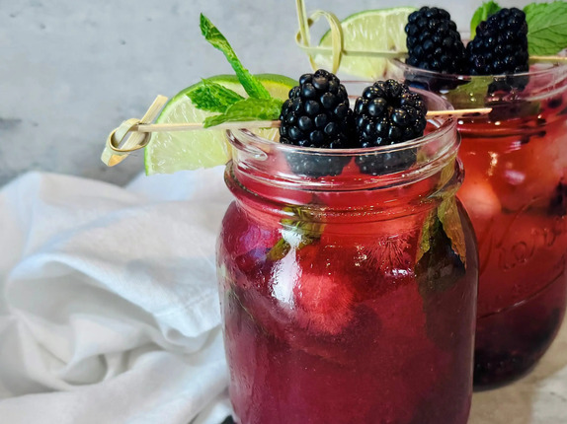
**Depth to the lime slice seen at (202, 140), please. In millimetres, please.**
372mm.

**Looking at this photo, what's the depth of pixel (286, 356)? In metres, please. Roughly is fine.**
0.33m.

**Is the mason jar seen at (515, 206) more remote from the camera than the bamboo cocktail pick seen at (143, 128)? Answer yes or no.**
Yes.

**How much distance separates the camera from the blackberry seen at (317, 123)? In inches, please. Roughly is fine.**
12in.

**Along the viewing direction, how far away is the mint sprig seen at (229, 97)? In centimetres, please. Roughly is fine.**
33cm.

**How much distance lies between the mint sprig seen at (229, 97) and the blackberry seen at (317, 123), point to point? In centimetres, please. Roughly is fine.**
4cm.

